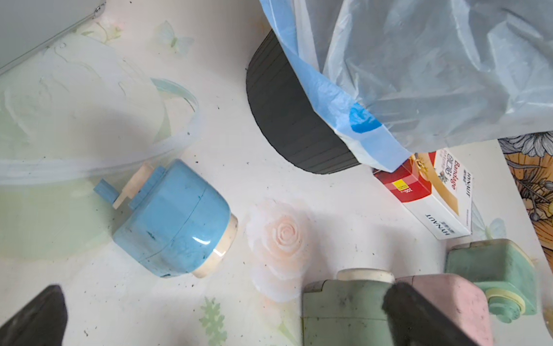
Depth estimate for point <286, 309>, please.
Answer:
about 34.0 centimeters
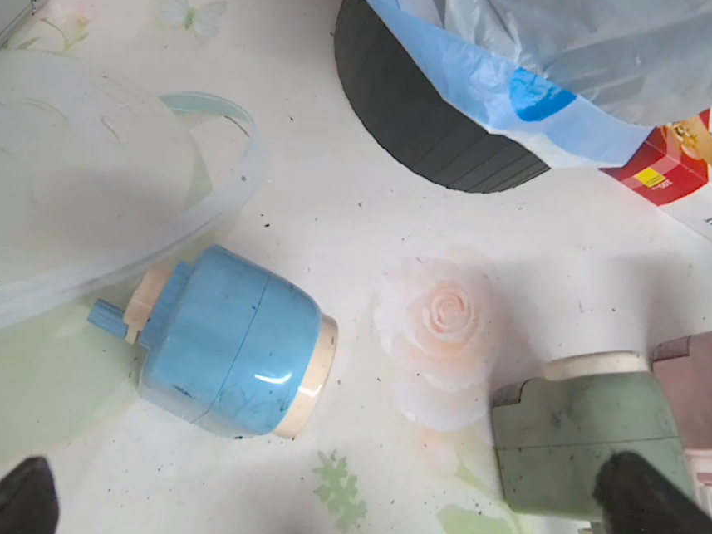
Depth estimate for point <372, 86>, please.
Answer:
about 33.0 centimeters
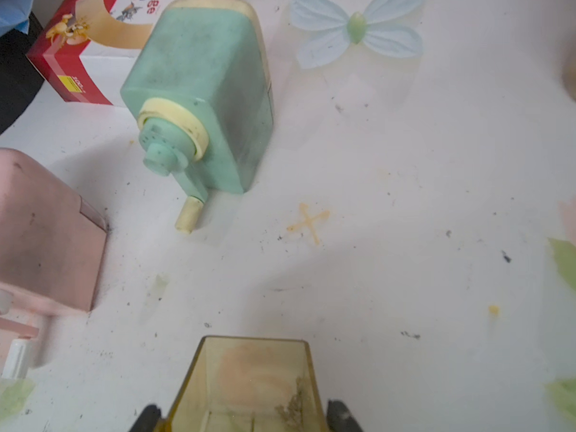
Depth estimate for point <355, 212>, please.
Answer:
about 18.8 centimeters
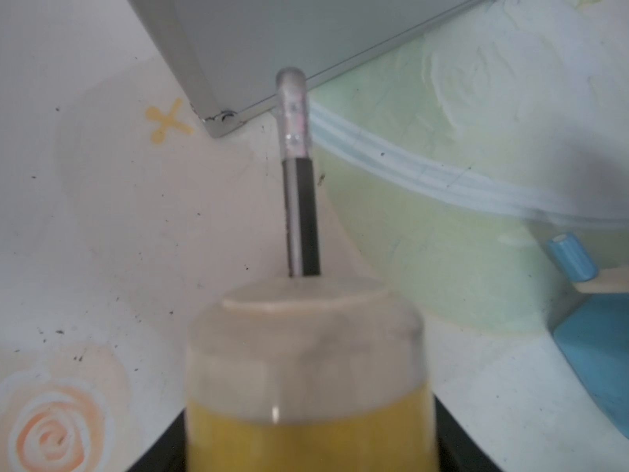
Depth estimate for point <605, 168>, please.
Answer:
about 14.4 centimeters
